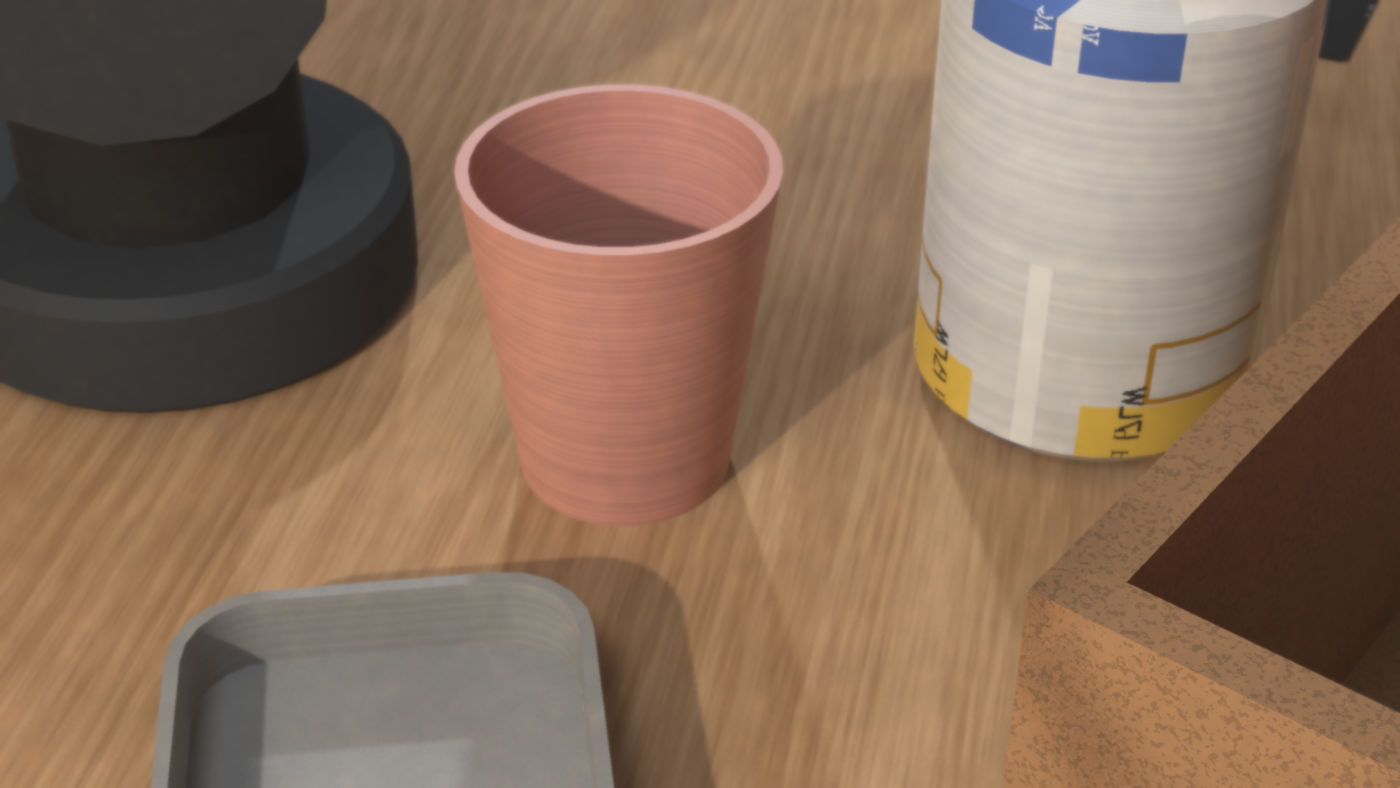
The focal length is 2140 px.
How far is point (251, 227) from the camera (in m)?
0.549
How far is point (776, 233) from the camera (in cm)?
61.2
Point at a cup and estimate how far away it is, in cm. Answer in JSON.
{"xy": [621, 321], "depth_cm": 46.3}
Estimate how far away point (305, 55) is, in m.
0.695
